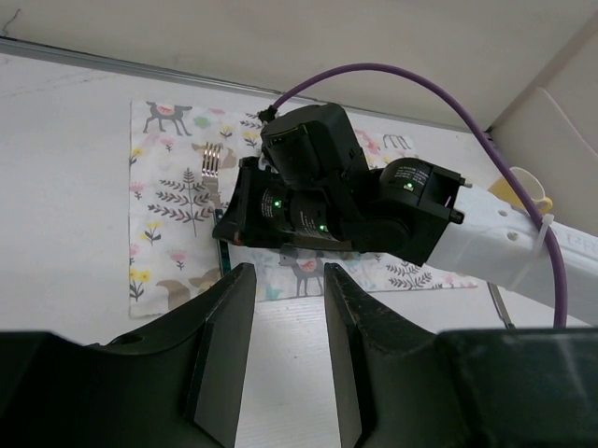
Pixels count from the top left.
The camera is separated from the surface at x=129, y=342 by 0.07 m.
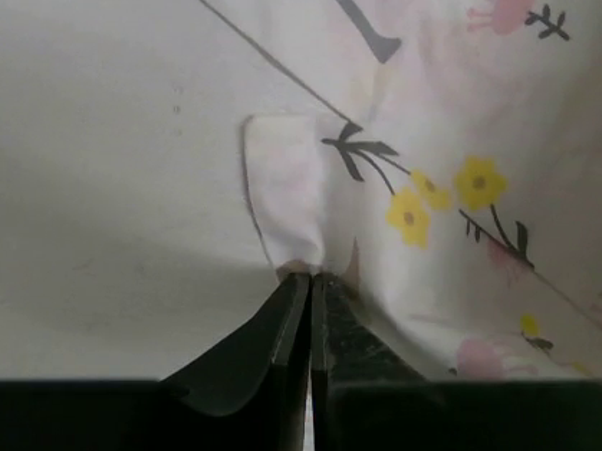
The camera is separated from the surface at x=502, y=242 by 0.15 m.
